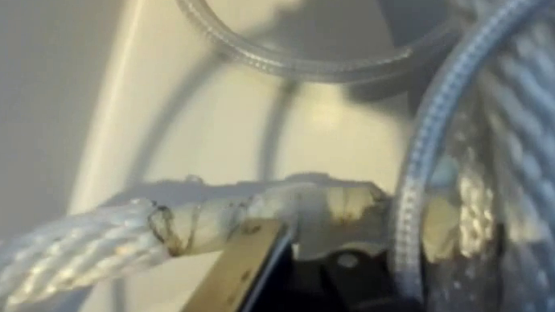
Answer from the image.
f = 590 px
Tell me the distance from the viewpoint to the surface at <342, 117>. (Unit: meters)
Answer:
approximately 0.183 m
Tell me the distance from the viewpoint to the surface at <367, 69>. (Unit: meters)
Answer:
approximately 0.178 m
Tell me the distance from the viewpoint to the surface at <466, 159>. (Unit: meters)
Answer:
approximately 0.132 m
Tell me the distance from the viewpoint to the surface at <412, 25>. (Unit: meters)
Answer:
approximately 0.174 m
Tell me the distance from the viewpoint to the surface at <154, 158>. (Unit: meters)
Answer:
approximately 0.205 m
